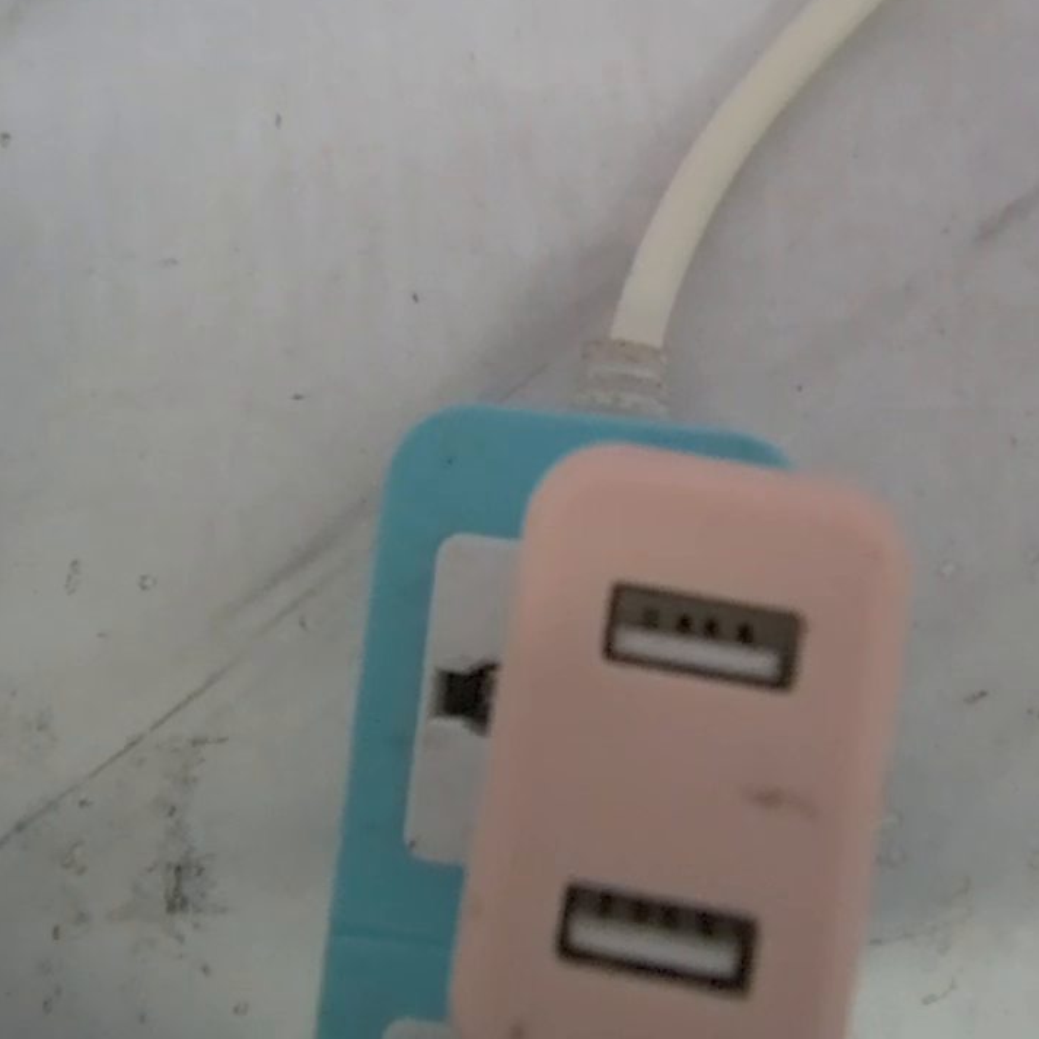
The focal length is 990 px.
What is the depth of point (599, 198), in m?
0.144
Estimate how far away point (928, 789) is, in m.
0.136
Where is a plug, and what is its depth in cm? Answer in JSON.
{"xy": [707, 617], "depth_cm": 6.5}
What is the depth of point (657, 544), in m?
0.064
